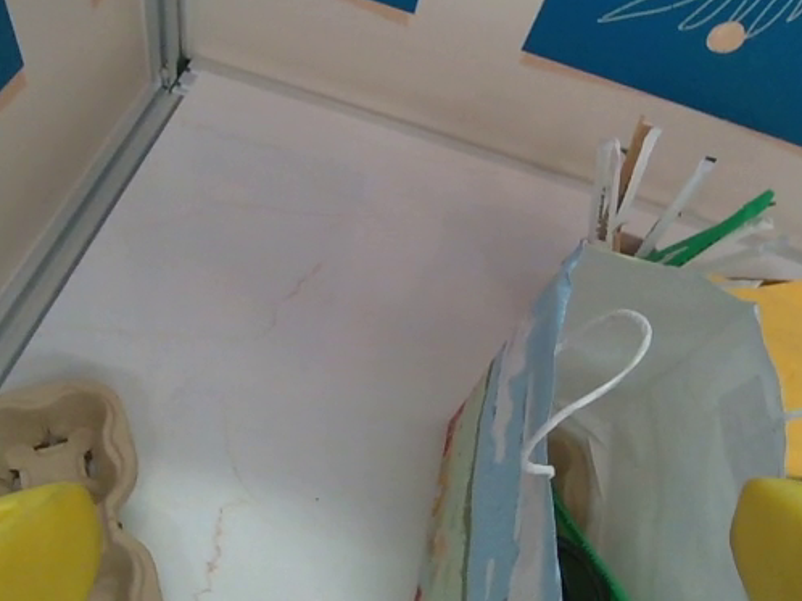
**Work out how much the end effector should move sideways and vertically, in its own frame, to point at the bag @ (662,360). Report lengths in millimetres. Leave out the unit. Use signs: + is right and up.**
168, -158

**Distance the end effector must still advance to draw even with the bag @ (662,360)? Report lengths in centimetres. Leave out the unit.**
28.6

